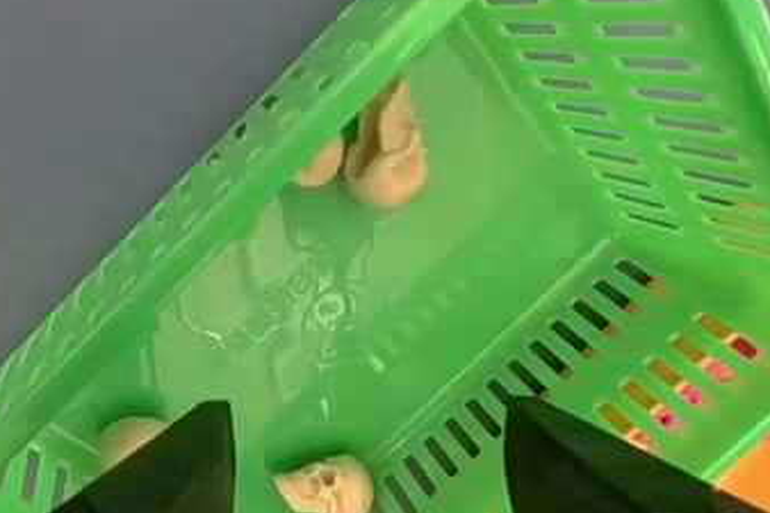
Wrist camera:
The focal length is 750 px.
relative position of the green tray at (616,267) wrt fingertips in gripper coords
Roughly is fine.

Right: 65 mm, then up: 6 mm, then forward: 73 mm.

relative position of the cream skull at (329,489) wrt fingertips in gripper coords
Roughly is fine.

Left: 3 mm, then down: 42 mm, then forward: 54 mm.

